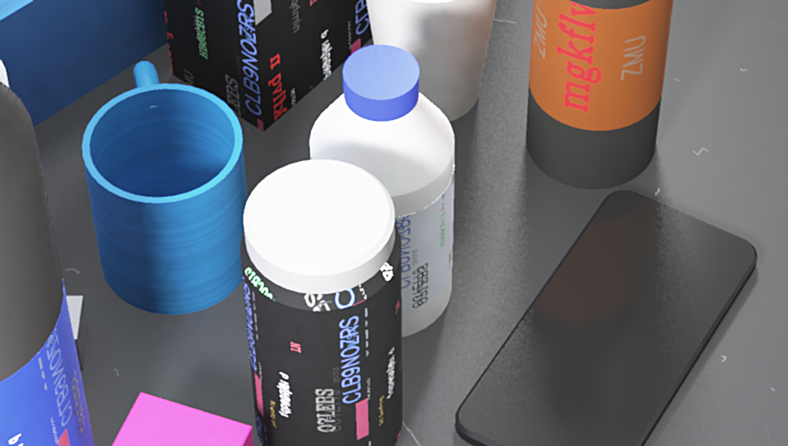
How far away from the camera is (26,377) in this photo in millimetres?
796

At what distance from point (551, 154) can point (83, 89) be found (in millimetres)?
224

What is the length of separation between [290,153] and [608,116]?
0.152 m

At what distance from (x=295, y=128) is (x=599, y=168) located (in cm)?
14.4

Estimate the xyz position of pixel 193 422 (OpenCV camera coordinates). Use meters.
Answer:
(-0.077, 0.077, 0.891)

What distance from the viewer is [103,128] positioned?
3.215 feet

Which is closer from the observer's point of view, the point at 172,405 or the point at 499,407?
the point at 172,405

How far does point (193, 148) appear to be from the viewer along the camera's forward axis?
101.1 cm

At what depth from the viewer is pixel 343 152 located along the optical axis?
3.014 ft

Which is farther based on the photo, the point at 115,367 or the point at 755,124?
the point at 755,124

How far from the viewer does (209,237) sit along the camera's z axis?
3.181 ft

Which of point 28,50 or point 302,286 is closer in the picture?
point 302,286

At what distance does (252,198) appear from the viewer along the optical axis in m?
0.861

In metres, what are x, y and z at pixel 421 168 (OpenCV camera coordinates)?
(0.011, -0.022, 0.920)

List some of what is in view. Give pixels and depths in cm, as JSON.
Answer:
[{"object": "jar", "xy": [323, 307], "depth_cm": 85.2}]

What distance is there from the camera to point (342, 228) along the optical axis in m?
0.851

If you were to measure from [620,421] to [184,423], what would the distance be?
18.6cm

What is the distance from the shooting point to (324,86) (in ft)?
3.566
